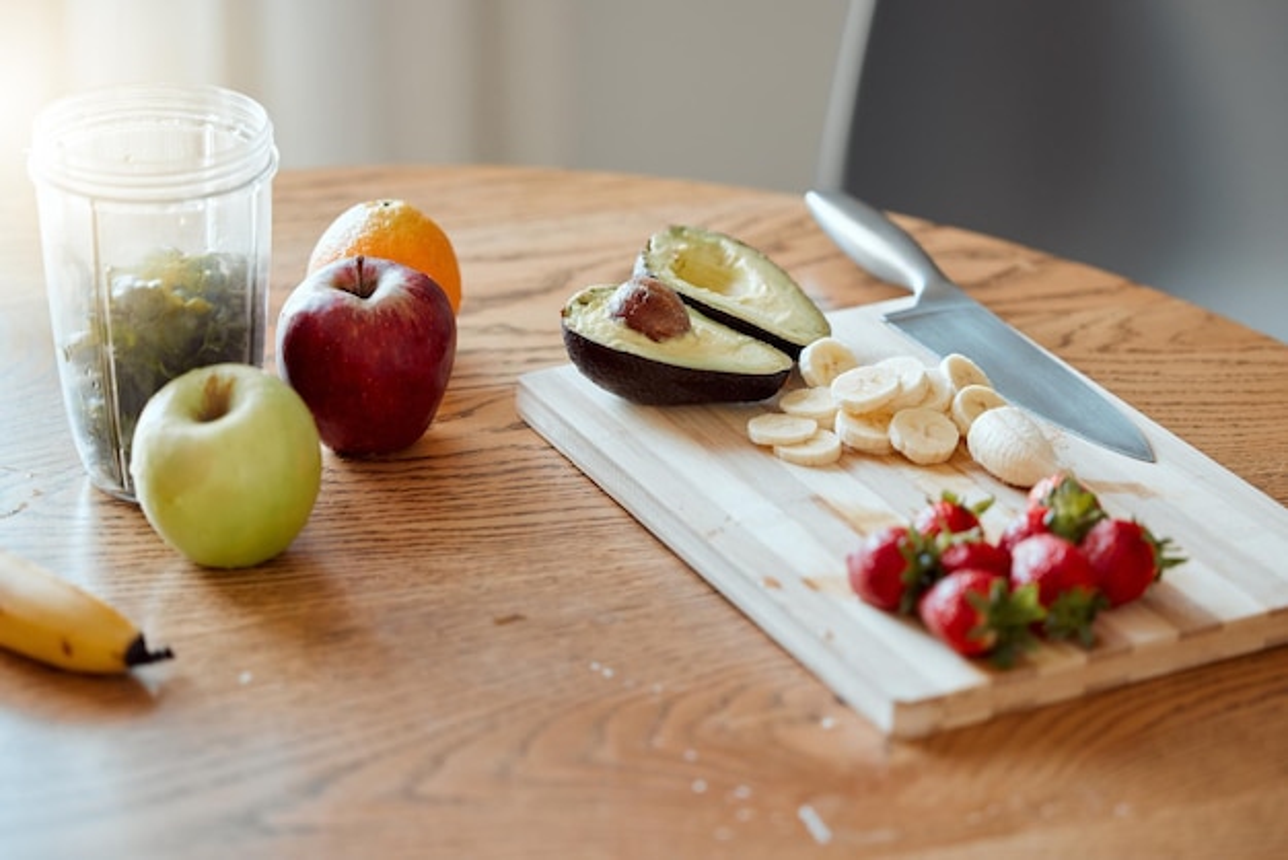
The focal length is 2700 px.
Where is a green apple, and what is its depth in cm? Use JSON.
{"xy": [227, 466], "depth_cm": 105.0}
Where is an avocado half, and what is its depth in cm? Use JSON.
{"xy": [669, 359], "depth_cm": 116.5}
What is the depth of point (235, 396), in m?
1.073
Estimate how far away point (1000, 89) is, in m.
1.578
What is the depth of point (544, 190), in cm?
147.2
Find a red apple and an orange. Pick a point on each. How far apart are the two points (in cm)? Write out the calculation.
Red apple: pixel (369, 352), depth ≈ 113.7 cm
Orange: pixel (391, 241), depth ≈ 122.6 cm
Offset in the image plane ≈ 5.3 cm
Depth offset = 122.6 - 113.7 = 8.9 cm
Total distance = sqrt(offset in the image plane^2 + depth offset^2) = sqrt(5.3^2 + 8.9^2) = 10.4 cm
